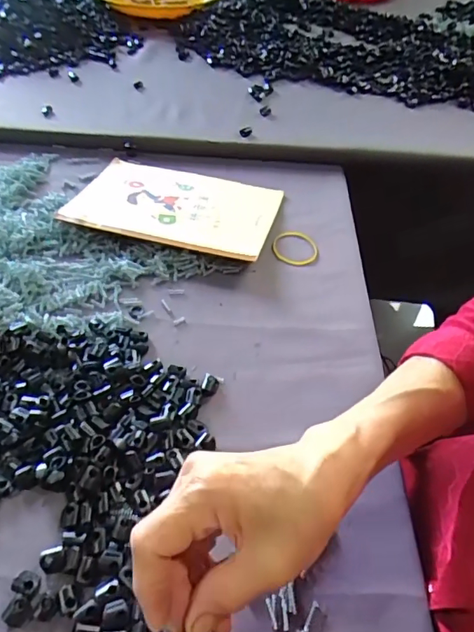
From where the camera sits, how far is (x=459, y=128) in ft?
2.286

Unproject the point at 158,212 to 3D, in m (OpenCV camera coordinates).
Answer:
(-0.083, -0.109, 0.524)

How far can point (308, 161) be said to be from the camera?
63.3 centimetres

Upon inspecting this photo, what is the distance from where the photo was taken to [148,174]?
579mm

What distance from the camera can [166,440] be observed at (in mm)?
351

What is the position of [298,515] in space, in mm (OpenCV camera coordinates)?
(29, 94, 232)

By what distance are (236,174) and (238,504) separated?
0.449 meters

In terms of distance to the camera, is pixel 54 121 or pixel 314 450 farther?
pixel 54 121

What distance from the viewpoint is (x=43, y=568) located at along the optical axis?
29.5cm

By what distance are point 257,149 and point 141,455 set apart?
0.423m

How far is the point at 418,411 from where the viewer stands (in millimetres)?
286

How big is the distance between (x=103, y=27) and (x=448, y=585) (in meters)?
0.923

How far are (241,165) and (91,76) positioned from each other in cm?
30.3

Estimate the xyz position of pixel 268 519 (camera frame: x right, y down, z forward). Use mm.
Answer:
(15, 93, 228)

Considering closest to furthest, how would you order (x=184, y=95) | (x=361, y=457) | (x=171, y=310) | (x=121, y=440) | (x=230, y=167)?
(x=361, y=457) < (x=121, y=440) < (x=171, y=310) < (x=230, y=167) < (x=184, y=95)

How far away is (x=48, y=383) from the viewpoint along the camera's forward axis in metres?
0.380

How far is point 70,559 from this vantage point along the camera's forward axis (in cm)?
29.3

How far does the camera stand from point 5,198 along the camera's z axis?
0.529m

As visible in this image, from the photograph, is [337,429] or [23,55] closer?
[337,429]

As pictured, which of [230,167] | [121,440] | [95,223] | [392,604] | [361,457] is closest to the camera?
[361,457]

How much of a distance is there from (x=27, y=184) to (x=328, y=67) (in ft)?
1.603

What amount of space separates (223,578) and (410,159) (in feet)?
1.782

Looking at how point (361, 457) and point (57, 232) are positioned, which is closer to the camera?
point (361, 457)
